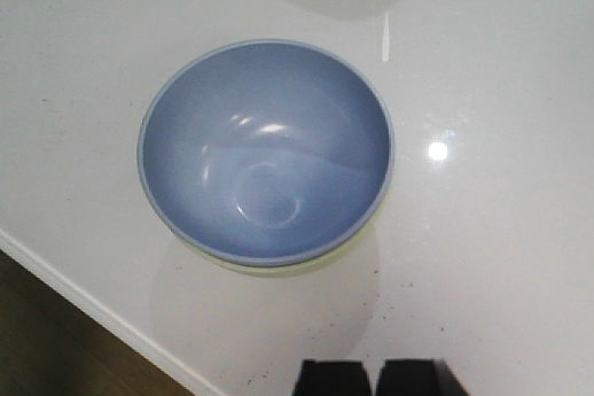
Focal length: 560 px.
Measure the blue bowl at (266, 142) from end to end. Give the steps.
Physical size ~ 13.3 cm
Endpoints: (138, 153), (391, 153)
Size in pixels = 391 - 138 = 253 px
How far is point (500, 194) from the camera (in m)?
0.369
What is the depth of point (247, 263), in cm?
28.2
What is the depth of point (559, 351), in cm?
33.0
